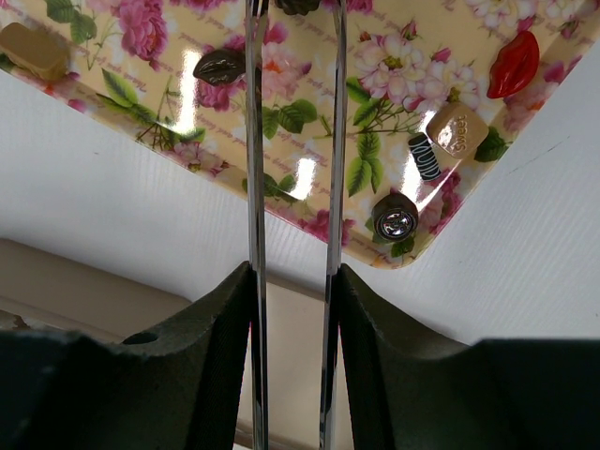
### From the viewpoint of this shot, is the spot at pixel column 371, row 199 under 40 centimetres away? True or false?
true

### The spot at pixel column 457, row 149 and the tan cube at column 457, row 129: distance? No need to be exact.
approx. 1 centimetre

